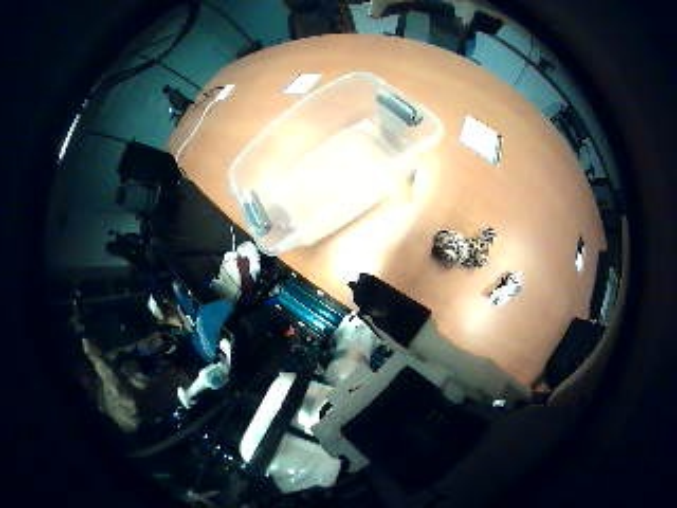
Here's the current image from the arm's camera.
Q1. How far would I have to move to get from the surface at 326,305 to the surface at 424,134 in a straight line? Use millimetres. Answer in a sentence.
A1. As the crow flies, the surface at 326,305 to the surface at 424,134 is 561 millimetres.

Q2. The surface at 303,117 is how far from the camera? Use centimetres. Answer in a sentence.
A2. Measured from the camera, the surface at 303,117 is 33.7 centimetres away.

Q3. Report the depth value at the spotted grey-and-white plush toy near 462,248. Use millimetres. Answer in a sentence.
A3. Measured from the camera, the spotted grey-and-white plush toy near 462,248 is 311 millimetres away.

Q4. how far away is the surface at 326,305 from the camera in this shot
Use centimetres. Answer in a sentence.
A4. Looking through the camera, the surface at 326,305 is about 51.8 centimetres away.

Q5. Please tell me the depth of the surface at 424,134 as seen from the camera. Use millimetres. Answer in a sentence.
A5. From the viewpoint of this photo, the surface at 424,134 is 278 millimetres away.

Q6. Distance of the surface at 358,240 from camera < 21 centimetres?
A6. Nope.

